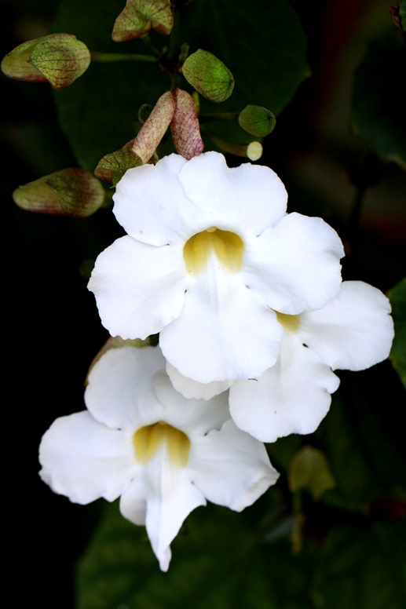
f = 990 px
the flower bud located at (62, 194) span = 2.6 centimetres
width of the yellow-streaked flower center located at (216, 246) = 1.7 centimetres
the flower bud located at (62, 194) width estimate = 1.3 centimetres
the plant stem located at (120, 57) grip opening = 0.2 centimetres
the white flower petal located at (162, 503) width, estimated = 2.5 centimetres
